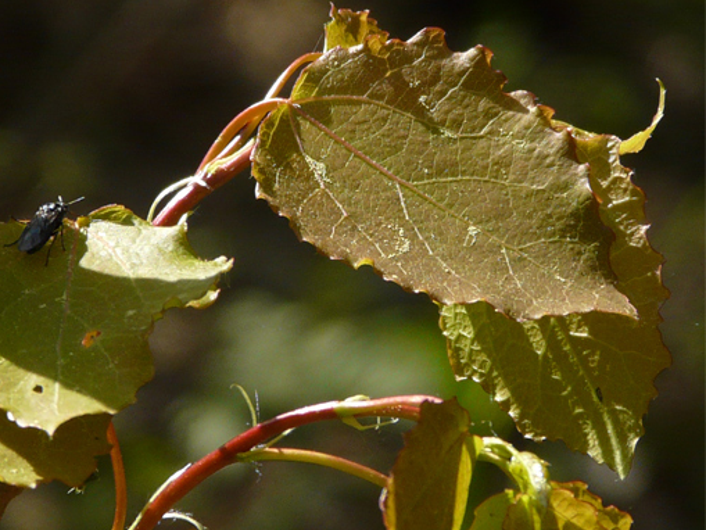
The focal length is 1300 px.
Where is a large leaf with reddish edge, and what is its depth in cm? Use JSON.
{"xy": [436, 176], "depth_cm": 14.9}
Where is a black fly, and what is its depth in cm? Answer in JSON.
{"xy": [43, 228], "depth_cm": 14.8}
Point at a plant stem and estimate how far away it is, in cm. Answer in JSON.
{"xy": [205, 471], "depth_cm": 16.2}
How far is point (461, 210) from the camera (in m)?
0.147
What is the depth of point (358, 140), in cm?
15.4
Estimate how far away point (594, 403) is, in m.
0.158
